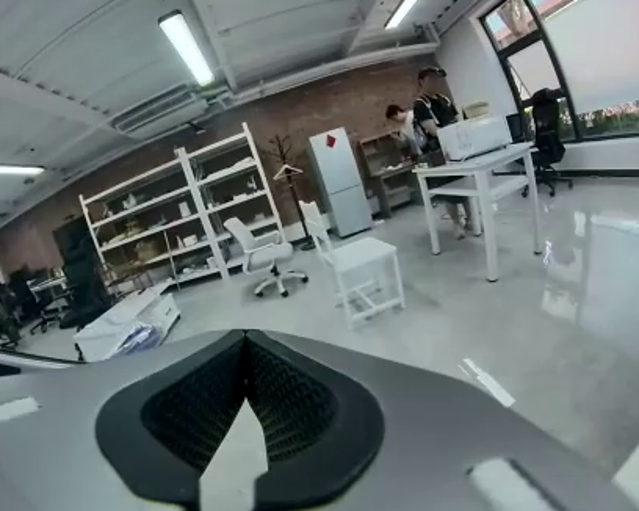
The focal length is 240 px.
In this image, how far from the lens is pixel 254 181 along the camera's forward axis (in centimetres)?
343.2

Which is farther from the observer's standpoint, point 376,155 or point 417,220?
point 376,155

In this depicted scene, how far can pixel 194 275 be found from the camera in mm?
3194

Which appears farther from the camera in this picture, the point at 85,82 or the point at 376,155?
the point at 376,155

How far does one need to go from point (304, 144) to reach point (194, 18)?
7.831ft

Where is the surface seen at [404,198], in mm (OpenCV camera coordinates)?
(1442, -903, 3964)

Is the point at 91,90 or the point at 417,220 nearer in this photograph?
the point at 91,90

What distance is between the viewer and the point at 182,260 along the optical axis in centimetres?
348.2

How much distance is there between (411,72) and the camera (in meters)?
3.488

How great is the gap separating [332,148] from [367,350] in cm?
257.8

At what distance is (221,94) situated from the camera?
2.680 meters

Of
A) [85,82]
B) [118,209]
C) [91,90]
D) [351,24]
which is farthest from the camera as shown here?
[118,209]

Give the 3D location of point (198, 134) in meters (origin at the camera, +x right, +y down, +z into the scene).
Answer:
(-1.873, -1.934, 3.112)

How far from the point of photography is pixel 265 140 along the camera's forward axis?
3357 mm

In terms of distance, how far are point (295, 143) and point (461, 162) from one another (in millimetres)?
2605

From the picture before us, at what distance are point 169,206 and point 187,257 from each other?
3.011 ft

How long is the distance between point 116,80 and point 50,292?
4.488 m

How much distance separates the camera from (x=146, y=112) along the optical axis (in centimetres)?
225.8

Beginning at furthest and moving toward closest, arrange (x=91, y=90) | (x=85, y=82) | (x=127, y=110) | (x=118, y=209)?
(x=118, y=209) > (x=127, y=110) > (x=91, y=90) > (x=85, y=82)

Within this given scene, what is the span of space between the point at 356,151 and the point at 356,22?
1891mm

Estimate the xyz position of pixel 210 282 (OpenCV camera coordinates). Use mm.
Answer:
(-1524, 435, 3179)

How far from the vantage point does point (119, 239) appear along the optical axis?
285.9cm

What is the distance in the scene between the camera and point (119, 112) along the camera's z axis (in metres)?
2.094
